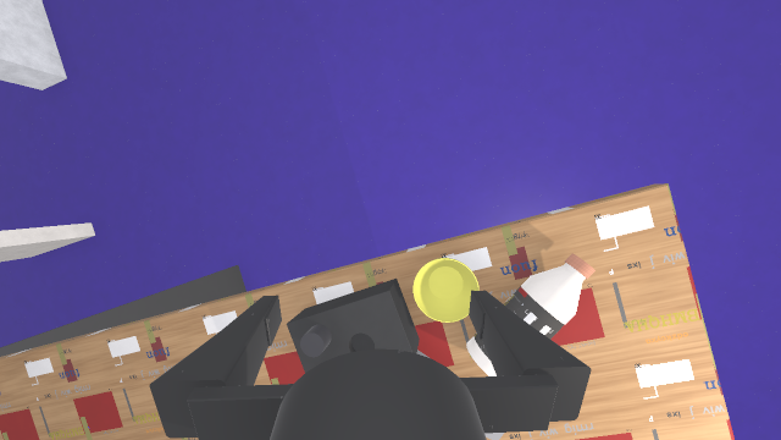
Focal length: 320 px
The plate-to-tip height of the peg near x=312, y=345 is 1 in.
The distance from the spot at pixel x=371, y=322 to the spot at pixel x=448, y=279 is 5 in.
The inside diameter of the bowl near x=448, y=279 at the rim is 3 in.
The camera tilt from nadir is 11°.
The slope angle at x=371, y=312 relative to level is 0°.
